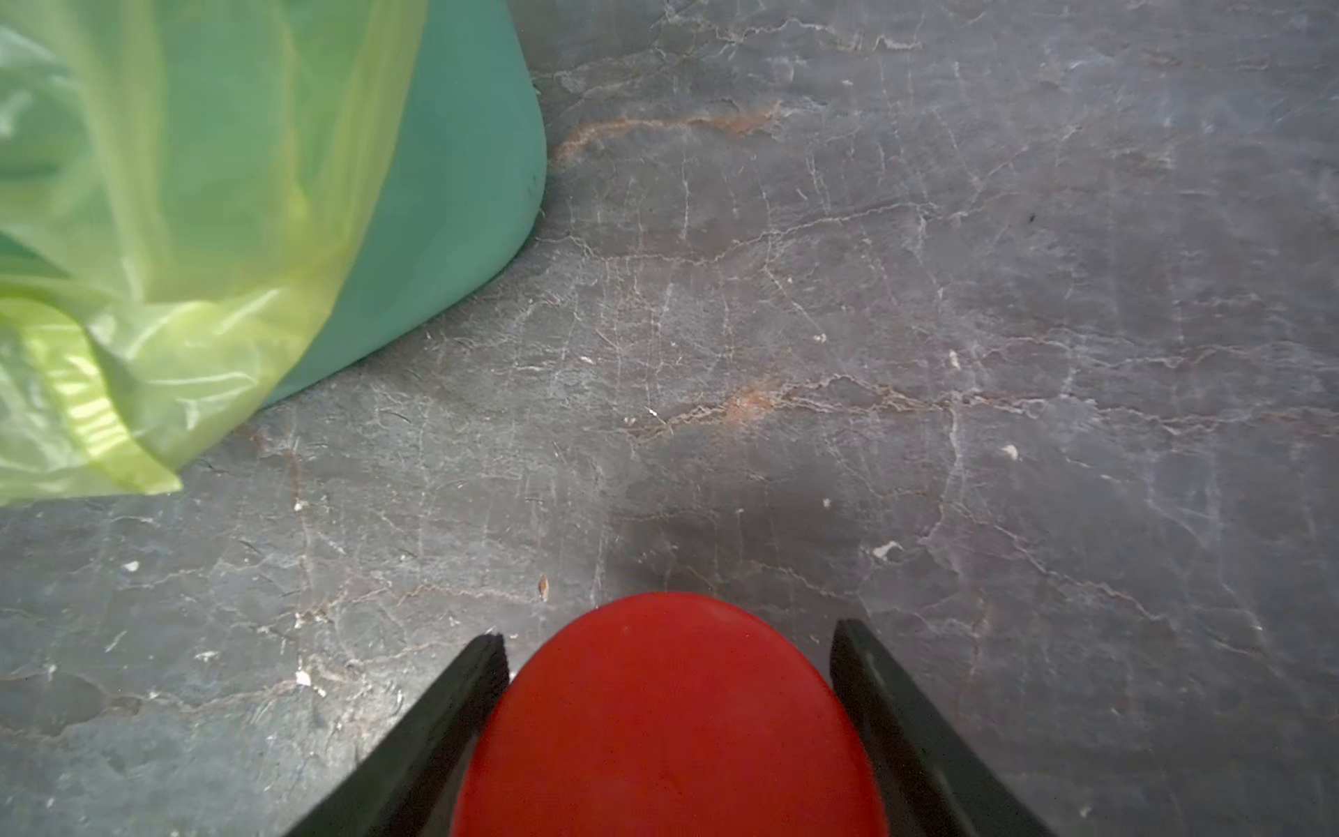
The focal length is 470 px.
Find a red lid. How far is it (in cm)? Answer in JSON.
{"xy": [667, 722], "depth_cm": 7.5}
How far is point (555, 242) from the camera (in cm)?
16.8
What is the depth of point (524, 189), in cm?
15.3
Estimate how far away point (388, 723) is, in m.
0.14
